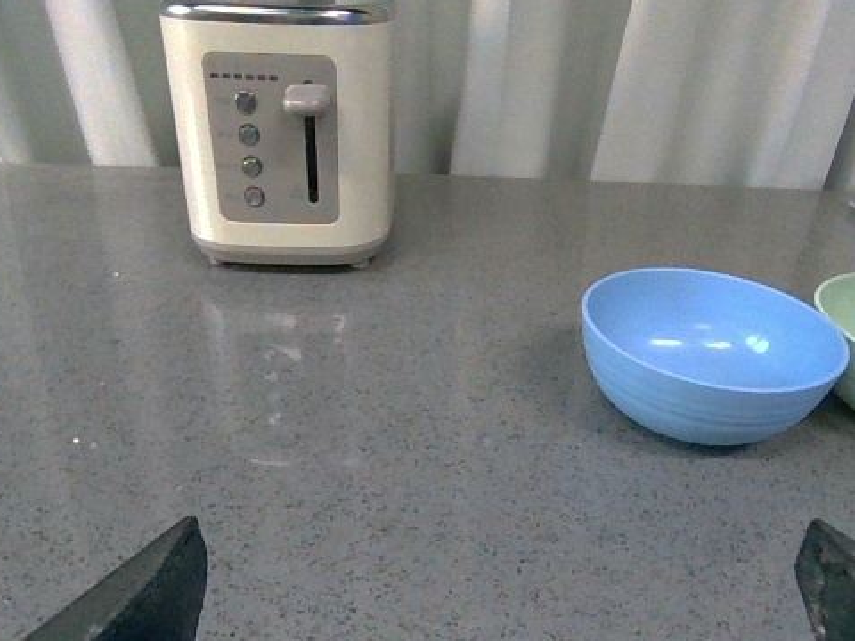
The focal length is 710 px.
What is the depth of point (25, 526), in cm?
30.4
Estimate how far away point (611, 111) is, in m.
0.738
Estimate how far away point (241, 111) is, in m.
0.465
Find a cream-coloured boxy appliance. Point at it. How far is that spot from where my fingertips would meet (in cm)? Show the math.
Where the fingertips would meet: at (491, 545), depth ≈ 10.2 cm
Cream-coloured boxy appliance: at (280, 64), depth ≈ 44.9 cm
Ahead = object depth - fingertip depth = 44.9 - 10.2 = 34.7 cm
Right of the fingertips ≈ -10.3 cm
Down from the fingertips ≈ -23.1 cm
Total distance = √(ahead² + right² + down²) = √(34.7² + (-10.3)² + (-23.1)²) = 42.9 cm
